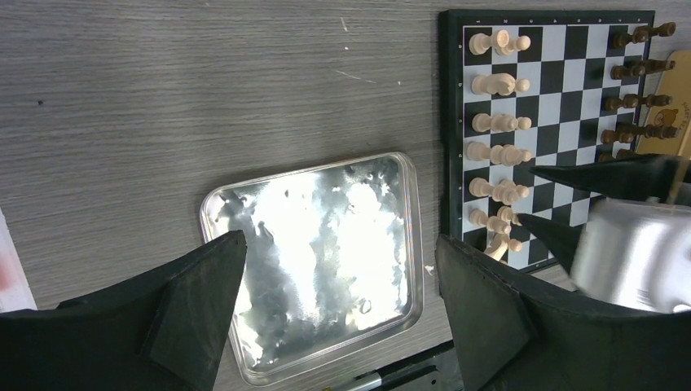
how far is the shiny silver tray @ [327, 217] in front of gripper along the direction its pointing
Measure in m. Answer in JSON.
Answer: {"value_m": 0.10}
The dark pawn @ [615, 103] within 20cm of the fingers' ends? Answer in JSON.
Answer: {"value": false}
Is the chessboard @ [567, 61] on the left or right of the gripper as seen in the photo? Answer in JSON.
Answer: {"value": "right"}
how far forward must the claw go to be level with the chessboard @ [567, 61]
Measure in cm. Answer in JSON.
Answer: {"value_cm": 25}
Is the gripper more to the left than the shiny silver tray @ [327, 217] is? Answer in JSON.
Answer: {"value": false}
